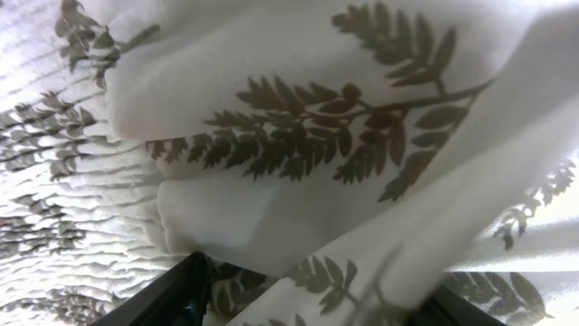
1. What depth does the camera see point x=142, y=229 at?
10.0 cm.
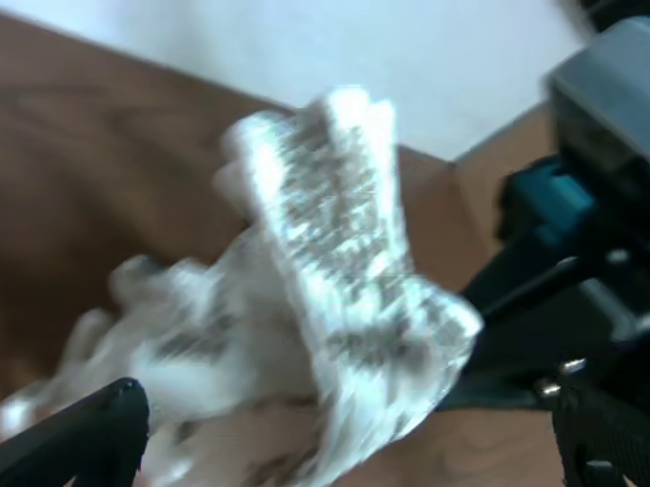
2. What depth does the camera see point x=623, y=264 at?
13.3 cm.
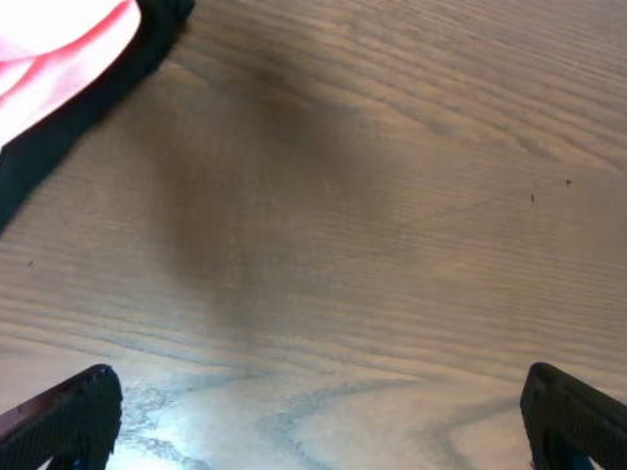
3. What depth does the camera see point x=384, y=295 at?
29.4 cm.
